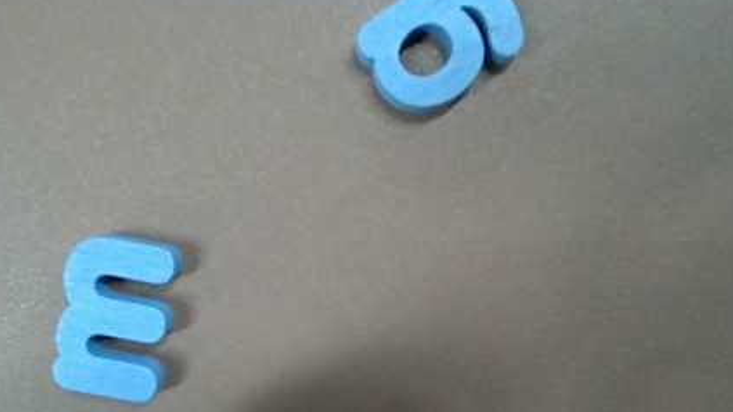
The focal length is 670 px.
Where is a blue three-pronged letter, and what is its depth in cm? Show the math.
Pixel: (113, 317)
Endpoints: (104, 397), (126, 235)
Span in pixels = √((126 - 104)² + (397 - 235)²) = 163 px
Real span ≈ 3.7 cm
Depth = focal length · real span / span in pixels = 670 · 3.7 / 163 = 15.2 cm
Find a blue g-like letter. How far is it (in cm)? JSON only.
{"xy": [439, 35], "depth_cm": 14.4}
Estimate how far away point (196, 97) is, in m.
0.150
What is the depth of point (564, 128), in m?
0.151
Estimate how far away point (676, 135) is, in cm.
15.1
